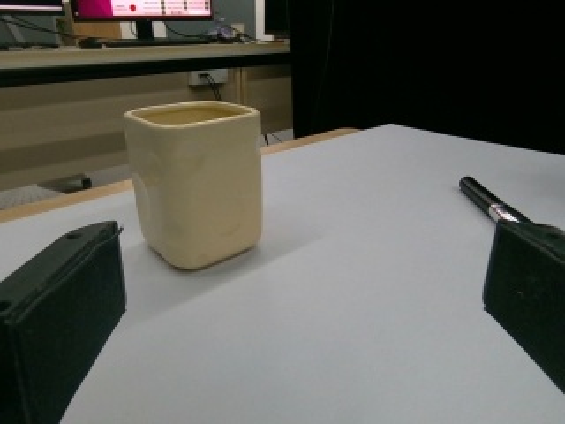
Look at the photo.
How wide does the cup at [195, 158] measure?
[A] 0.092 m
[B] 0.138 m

A

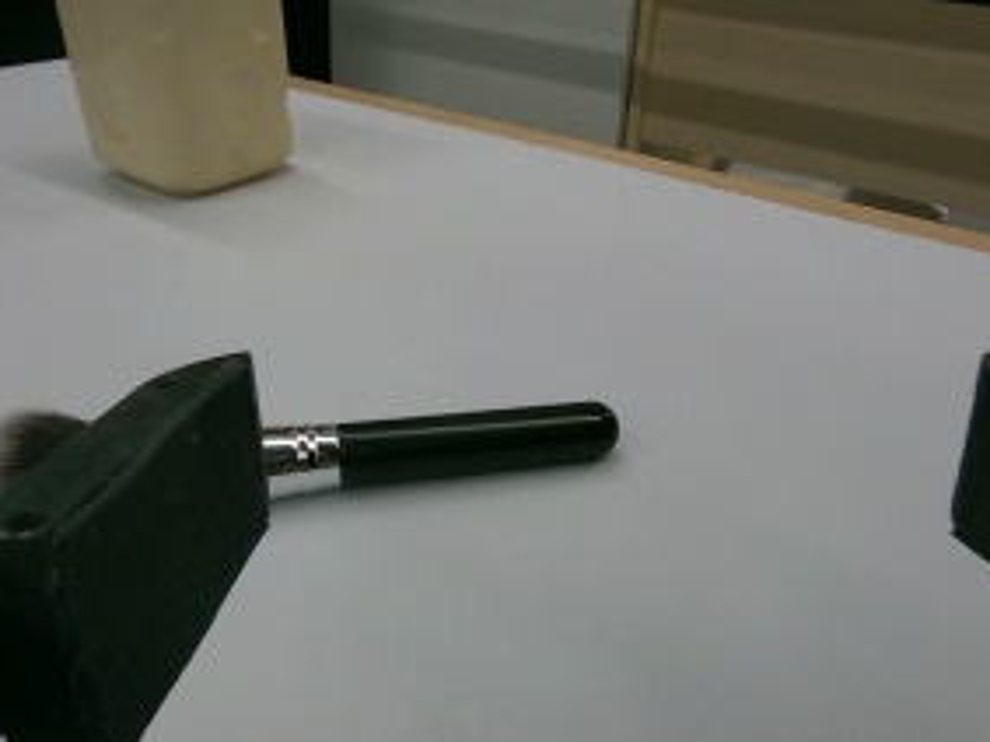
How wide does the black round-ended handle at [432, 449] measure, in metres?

0.017 m

